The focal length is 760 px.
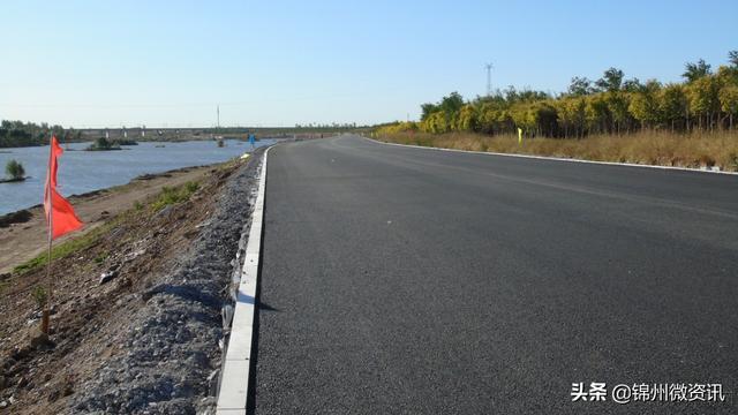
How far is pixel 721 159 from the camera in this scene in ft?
70.1

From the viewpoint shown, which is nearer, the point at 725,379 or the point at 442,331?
the point at 725,379

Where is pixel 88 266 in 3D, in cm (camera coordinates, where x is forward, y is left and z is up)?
(1658, 613, -130)

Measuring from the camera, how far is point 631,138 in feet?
92.1

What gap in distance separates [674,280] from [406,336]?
3001 mm

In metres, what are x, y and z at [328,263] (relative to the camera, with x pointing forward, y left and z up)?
(8.77, 0.47, -0.65)

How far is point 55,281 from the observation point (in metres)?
15.7

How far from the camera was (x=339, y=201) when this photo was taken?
1589cm

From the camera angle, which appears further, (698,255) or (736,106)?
(736,106)

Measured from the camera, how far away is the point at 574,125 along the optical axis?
48.1m

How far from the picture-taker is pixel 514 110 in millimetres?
55562

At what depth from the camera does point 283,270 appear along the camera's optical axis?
8.45 m

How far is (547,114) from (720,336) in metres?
46.4

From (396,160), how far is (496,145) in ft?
31.8

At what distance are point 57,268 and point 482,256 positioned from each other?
1257 centimetres

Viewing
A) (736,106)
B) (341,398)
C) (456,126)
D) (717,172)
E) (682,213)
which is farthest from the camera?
(456,126)

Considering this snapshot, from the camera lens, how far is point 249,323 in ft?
20.2

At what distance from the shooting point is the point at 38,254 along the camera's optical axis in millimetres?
22578

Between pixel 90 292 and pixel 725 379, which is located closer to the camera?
pixel 725 379

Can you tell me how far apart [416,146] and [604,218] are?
1903 inches

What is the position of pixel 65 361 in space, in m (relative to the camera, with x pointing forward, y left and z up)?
(7.53, 3.01, -1.53)

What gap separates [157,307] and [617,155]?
23.1 metres

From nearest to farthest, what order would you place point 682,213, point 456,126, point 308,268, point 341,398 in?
1. point 341,398
2. point 308,268
3. point 682,213
4. point 456,126
